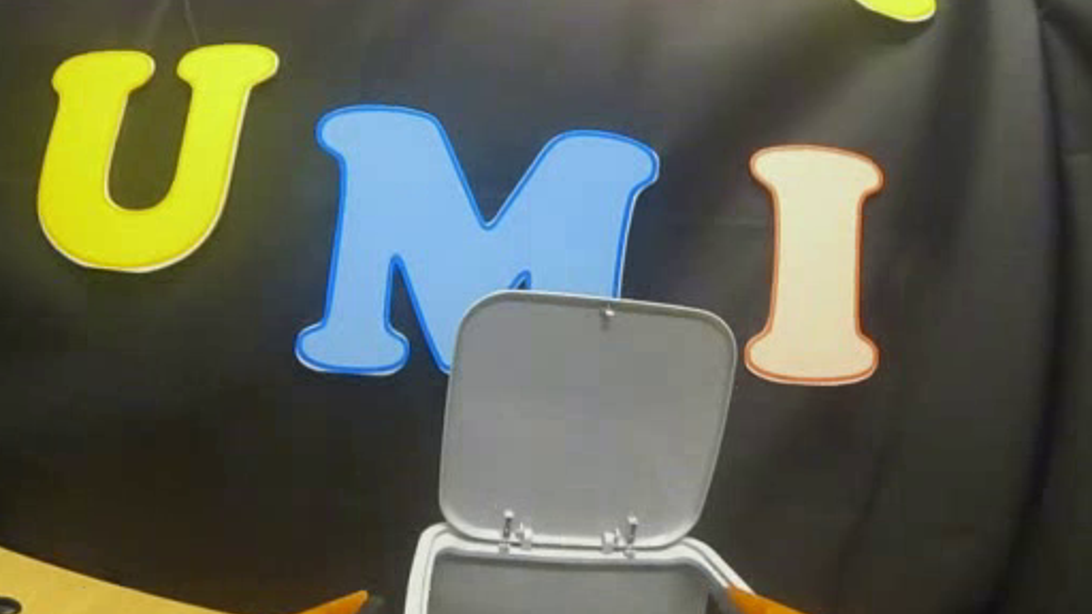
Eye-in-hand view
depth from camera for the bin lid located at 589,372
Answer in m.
0.444m.
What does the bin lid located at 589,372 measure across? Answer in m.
0.193m.
